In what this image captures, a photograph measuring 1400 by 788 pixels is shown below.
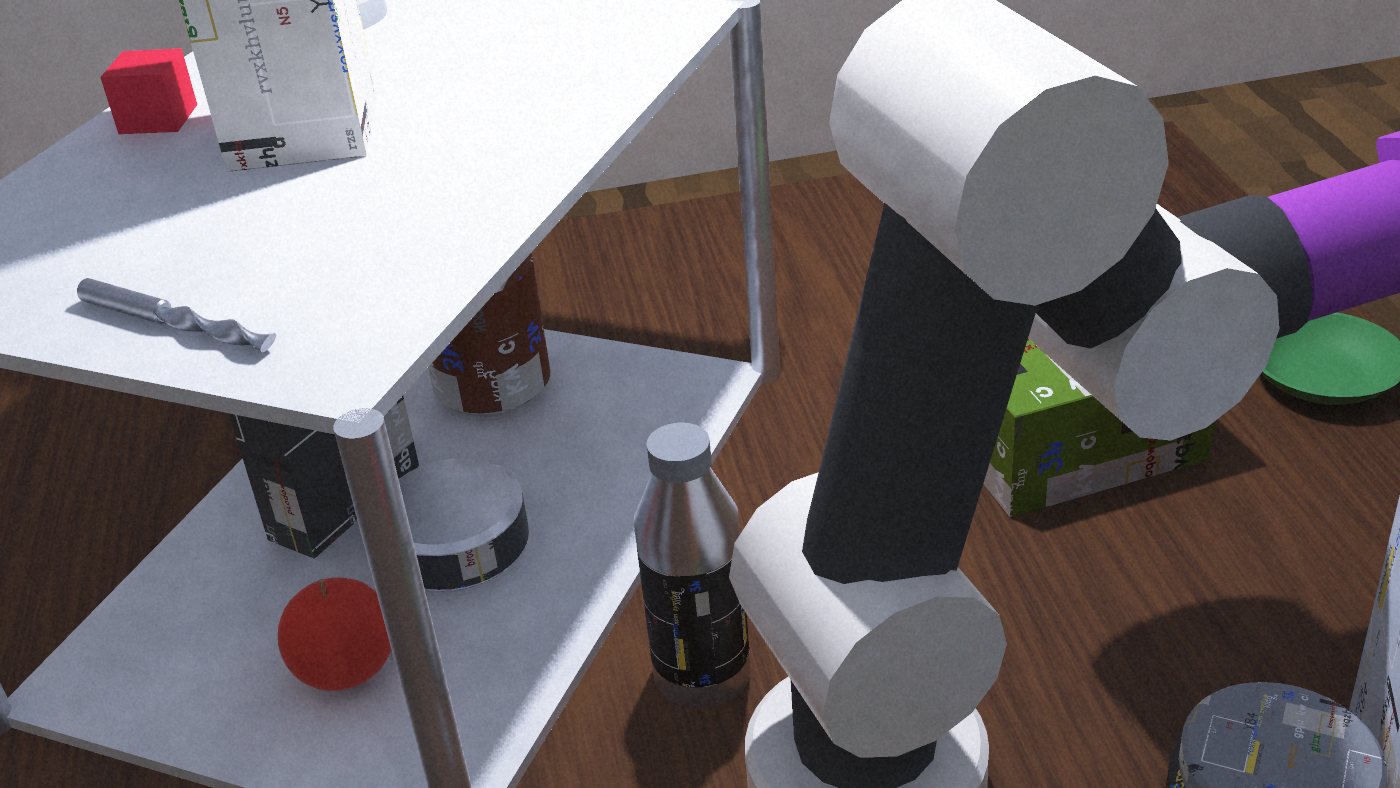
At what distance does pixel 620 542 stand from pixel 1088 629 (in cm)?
26.6

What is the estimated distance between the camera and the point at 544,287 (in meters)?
1.168

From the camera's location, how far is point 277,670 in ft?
2.797

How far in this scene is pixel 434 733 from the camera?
683 mm

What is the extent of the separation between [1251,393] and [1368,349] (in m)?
0.084

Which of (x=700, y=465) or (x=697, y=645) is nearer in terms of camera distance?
(x=700, y=465)

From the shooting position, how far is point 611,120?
0.791m

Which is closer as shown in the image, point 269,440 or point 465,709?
point 465,709

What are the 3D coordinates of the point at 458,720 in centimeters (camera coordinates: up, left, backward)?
(-16.8, 12.4, -81.3)

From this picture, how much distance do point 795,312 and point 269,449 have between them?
39.5cm

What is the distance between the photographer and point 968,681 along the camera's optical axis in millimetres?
679

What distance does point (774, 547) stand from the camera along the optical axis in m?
0.692

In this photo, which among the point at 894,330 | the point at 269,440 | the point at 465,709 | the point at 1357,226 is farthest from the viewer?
the point at 269,440

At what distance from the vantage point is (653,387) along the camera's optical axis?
40.95 inches

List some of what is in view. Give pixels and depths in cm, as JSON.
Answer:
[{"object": "bottle", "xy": [690, 572], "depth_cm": 76.4}]

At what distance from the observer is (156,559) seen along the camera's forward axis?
936 mm

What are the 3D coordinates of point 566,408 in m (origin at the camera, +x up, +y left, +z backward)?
(-0.009, 0.087, -1.028)

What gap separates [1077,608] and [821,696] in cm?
25.7
